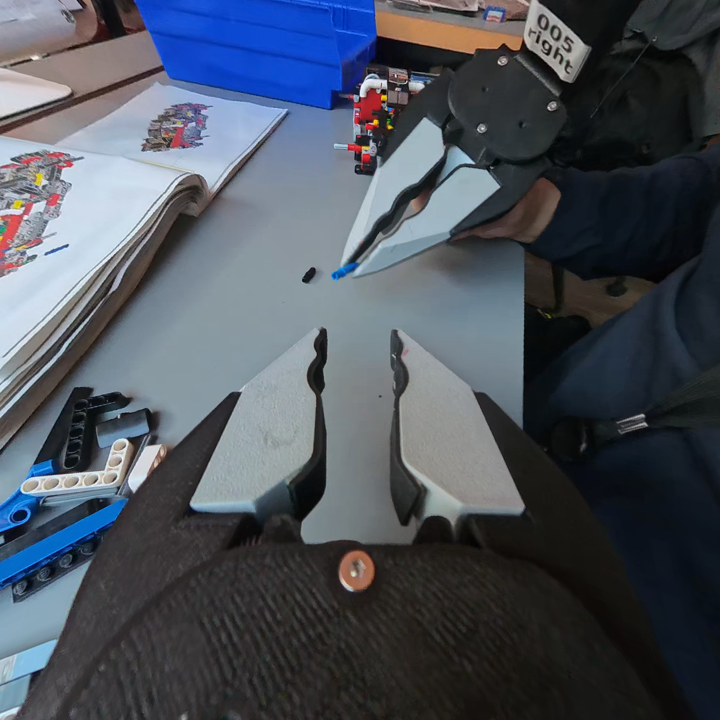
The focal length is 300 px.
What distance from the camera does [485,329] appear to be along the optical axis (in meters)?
0.233

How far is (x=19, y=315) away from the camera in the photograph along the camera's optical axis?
184 millimetres

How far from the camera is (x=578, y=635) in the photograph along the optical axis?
1.71 inches

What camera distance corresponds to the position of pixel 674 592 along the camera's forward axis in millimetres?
136

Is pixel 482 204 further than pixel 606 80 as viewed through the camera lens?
No

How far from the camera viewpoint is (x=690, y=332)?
6.01 inches

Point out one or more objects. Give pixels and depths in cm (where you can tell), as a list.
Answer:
- blue pin [342, 271]: 18.4 cm
- small black pin [308, 275]: 24.3 cm
- blue bin [265, 47]: 40.3 cm
- partly built red model [370, 117]
- open instruction book [97, 202]: 24.2 cm

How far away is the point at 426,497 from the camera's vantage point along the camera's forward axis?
68 mm

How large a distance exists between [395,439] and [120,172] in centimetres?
33.3

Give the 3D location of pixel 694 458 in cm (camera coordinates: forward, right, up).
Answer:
(14.5, 16.0, -4.7)

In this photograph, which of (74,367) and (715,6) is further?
(715,6)

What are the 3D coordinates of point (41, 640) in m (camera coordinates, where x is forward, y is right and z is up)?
(0.121, -0.128, -0.113)

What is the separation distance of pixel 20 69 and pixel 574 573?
806mm

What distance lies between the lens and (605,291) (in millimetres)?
1326

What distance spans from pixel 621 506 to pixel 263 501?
195 mm

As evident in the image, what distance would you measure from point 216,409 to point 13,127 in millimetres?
525

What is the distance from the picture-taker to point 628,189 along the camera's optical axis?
0.839 ft

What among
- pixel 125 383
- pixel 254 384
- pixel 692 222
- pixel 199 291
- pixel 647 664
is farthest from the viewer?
pixel 692 222
